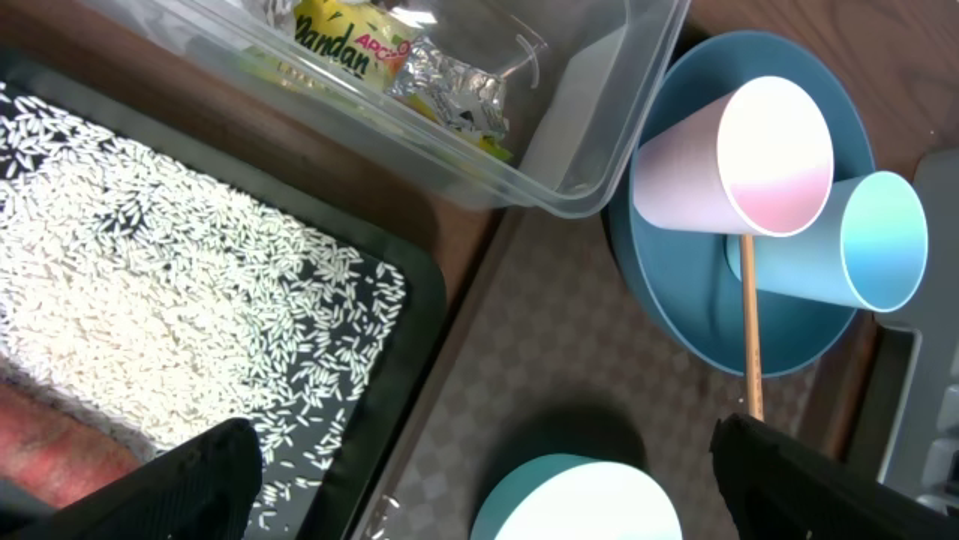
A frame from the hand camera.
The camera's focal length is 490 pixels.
(1) Explaining to a person looking back at the camera: is the rice on their right or left relative to the wrapper?
Solution: Right
(2) Between saying the rice is on the photo's right and saying it is on the photo's left, which is accurate, the second or the first?
Solution: The second
(3) After a quarter turn clockwise of the image, which of the rice or the wrapper lies closer to the left edge?
Solution: The rice
